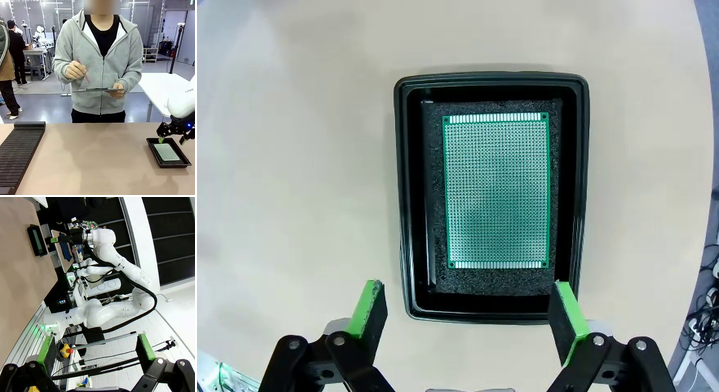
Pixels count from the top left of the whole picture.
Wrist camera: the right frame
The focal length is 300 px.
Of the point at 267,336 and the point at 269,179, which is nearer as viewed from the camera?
the point at 269,179

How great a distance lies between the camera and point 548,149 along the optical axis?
0.21 m

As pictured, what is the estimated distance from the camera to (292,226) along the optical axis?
0.27m

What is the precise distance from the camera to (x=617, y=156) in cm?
21.5

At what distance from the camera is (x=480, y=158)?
215mm

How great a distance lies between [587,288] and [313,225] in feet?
0.86

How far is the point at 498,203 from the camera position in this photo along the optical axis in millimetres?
219

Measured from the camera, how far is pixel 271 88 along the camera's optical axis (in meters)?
0.24

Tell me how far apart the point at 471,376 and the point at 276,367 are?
0.24 m

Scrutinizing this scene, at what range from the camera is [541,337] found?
24.7 cm

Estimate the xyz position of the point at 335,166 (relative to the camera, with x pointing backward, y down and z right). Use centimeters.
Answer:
(-24.8, -3.2, -11.1)

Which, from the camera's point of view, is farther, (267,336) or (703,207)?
(267,336)

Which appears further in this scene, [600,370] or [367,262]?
[367,262]

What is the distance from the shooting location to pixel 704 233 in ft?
0.69

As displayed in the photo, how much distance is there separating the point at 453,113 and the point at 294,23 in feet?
0.67

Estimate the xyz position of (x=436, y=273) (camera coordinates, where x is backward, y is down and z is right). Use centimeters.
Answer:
(-24.1, 6.1, -1.8)

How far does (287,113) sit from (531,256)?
26.1cm
